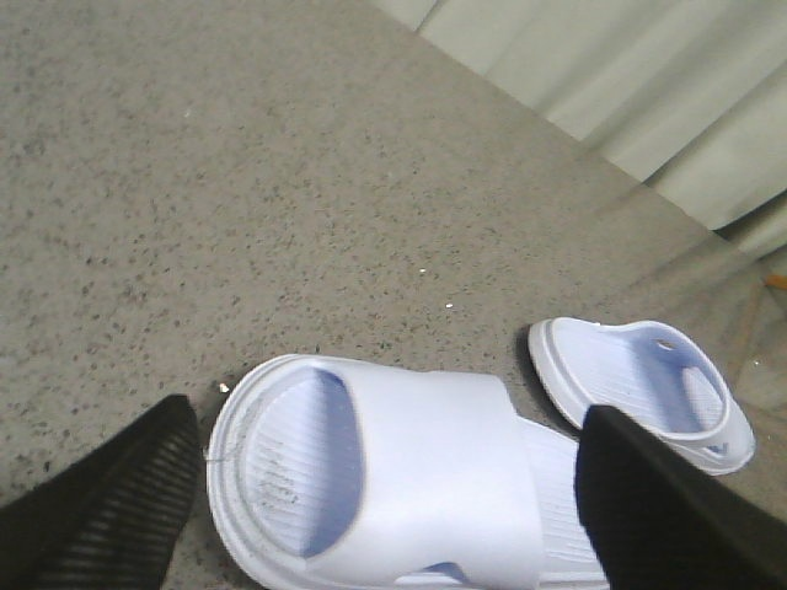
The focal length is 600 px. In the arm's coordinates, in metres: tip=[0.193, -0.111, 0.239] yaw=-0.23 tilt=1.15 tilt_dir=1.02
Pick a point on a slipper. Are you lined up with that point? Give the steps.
Slipper: pixel (359, 473)
Spot straight below the gripper: (140, 577)
Offset right in the image: about 0.055 m
Offset up in the image: about 0.034 m
Image right, in the arm's axes = (cos(yaw), sin(yaw)) = (cos(-0.23), sin(-0.23)) = (0.974, -0.228)
Image up, in the arm's axes = (-sin(yaw), cos(yaw)) = (0.228, 0.974)
Move = offset right * image right + offset up * image up = 0.055 * (0.974, -0.228) + 0.034 * (0.228, 0.974) = (0.061, 0.021) m
New position = tip + move = (0.193, -0.111) + (0.061, 0.021) = (0.254, -0.090) m
Distance to move = sqrt(0.061^2 + 0.021^2) = 0.065 m
Lined up (within 0.02 m)? 0.065 >= 0.02, so no
